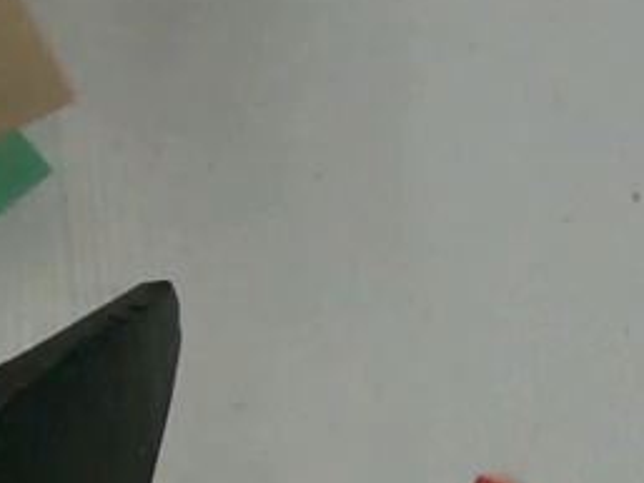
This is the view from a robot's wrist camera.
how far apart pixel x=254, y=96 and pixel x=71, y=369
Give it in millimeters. 312 mm
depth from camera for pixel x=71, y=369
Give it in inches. 4.5 in
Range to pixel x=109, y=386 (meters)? 0.124 m
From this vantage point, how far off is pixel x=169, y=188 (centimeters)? 40.5 cm
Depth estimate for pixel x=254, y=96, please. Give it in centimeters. 41.6 cm
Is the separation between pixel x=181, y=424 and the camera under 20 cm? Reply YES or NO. NO
